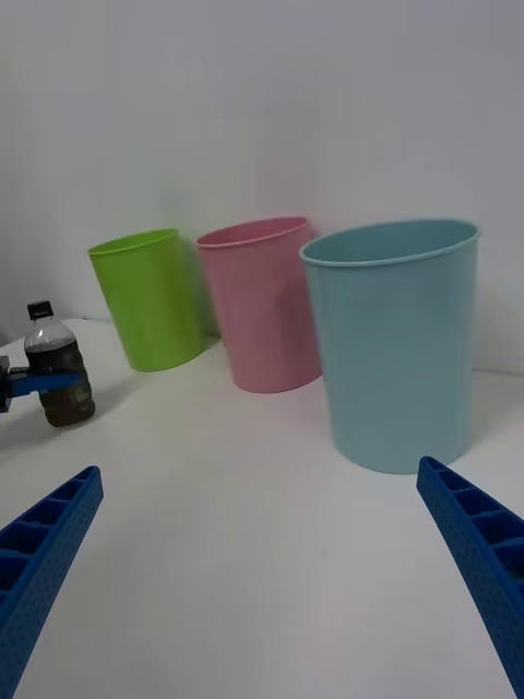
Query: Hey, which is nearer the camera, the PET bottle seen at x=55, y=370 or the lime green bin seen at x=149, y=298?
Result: the PET bottle
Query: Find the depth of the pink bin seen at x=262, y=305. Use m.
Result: 0.533m
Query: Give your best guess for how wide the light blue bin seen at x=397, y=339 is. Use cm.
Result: 13.3cm
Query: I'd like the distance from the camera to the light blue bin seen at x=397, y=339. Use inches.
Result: 13.7in
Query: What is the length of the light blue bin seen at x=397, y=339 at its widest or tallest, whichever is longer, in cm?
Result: 26.1cm
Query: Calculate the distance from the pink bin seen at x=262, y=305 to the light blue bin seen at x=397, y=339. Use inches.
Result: 8.6in
